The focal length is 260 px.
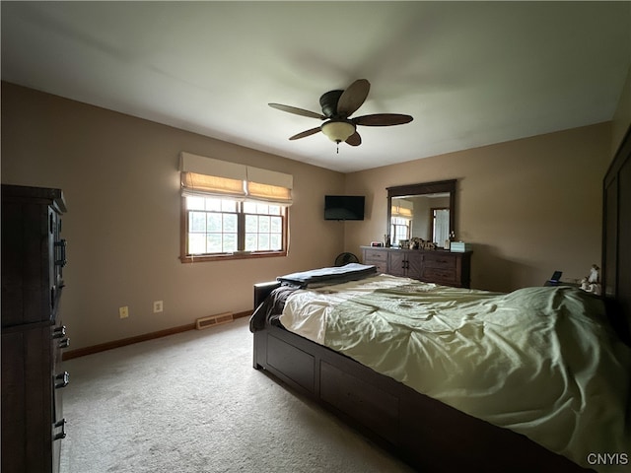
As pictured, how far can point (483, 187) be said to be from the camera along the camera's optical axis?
3641 mm

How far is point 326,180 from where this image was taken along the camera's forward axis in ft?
16.4

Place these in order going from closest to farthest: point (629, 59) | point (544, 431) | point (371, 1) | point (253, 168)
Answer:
point (544, 431) < point (371, 1) < point (629, 59) < point (253, 168)

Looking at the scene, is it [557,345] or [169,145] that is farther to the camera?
[169,145]

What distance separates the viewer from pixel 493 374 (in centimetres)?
111

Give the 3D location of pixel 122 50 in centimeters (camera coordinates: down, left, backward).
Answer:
(-130, 135, -180)

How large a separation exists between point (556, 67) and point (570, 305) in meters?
1.76

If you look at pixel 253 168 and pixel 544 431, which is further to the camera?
pixel 253 168

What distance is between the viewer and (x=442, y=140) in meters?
3.43

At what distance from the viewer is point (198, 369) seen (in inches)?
92.4

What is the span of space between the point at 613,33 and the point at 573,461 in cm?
232

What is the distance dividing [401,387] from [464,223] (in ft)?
10.4

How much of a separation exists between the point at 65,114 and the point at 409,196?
4439mm

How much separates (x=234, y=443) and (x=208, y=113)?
290 cm

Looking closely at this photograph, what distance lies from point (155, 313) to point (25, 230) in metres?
2.52

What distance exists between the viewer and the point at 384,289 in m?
2.35

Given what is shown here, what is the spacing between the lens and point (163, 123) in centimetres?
303

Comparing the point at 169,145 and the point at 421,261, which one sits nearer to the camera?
the point at 169,145

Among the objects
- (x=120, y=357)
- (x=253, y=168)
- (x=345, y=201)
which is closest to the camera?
(x=120, y=357)

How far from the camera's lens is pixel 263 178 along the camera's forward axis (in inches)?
155

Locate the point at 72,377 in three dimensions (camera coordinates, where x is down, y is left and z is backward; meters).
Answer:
(1.19, 2.05, -2.18)

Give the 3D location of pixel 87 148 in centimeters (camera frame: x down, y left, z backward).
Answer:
(-88, 227, -257)

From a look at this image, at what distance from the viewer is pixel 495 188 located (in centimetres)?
354
